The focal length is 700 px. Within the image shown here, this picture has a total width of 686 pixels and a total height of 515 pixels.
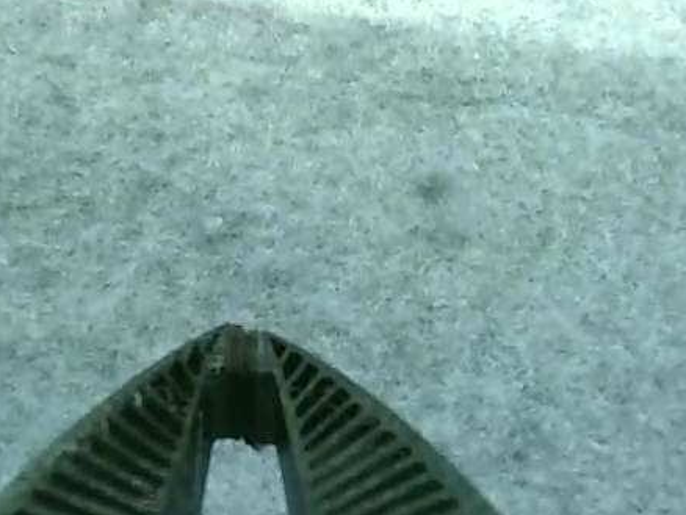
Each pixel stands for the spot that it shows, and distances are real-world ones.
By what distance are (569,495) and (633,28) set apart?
13.9 centimetres

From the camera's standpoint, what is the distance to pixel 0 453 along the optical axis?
0.483ft

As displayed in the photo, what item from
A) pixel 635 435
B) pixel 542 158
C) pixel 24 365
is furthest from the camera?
pixel 542 158

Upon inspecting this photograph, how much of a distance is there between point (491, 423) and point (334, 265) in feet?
0.170

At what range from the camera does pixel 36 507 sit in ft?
0.278

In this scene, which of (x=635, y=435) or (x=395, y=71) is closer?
(x=635, y=435)

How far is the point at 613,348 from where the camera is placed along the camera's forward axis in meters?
0.181

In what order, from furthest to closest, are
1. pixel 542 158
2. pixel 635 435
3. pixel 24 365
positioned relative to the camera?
pixel 542 158 → pixel 635 435 → pixel 24 365

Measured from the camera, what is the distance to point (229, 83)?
187 millimetres

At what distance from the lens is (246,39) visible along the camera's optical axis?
192 mm

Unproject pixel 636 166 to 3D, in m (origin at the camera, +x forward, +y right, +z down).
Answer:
(0.201, 0.082, -0.025)

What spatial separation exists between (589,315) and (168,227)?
107 millimetres

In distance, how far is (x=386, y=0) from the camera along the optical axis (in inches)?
8.08

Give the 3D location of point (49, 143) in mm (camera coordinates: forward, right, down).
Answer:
(172, -73, -28)

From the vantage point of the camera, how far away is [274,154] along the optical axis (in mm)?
182

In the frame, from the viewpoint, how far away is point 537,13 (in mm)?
214

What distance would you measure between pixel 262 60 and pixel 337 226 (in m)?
0.052

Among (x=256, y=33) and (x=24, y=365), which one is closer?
(x=24, y=365)

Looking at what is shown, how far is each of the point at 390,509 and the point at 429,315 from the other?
89 mm

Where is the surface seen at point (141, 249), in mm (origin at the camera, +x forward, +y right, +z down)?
(167, -48, -2)

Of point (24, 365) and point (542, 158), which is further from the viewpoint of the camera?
point (542, 158)

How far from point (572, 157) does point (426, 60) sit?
0.160 ft

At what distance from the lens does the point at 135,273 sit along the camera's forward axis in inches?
6.50
